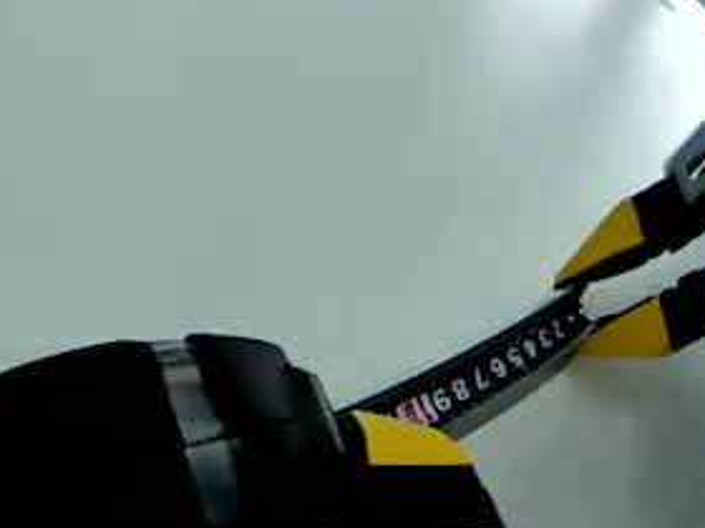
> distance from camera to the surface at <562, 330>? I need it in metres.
Around 0.213 metres.
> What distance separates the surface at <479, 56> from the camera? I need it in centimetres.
35.6 centimetres.
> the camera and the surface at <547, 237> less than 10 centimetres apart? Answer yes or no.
no
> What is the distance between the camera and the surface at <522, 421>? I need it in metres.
Depth: 0.193 metres.
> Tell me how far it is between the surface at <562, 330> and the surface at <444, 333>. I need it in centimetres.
They're about 5.6 centimetres apart.
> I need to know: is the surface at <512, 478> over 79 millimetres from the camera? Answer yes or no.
yes
